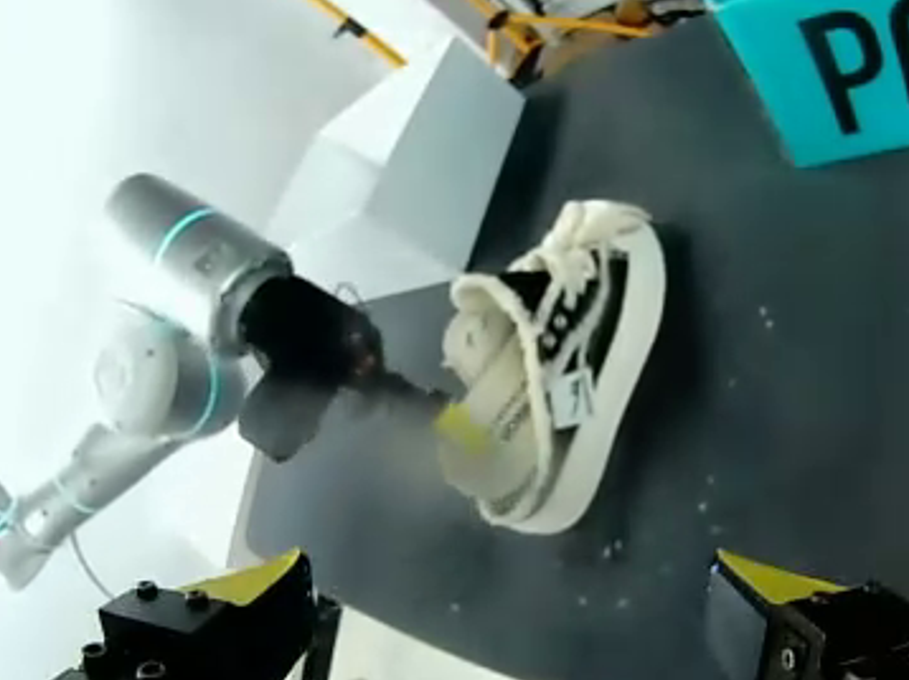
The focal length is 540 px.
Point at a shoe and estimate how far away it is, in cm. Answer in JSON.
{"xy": [547, 343], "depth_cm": 33.5}
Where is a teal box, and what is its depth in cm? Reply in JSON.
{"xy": [829, 54], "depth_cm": 24.4}
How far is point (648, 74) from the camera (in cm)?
51.1
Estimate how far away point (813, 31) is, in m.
0.23
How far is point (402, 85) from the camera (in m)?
0.67
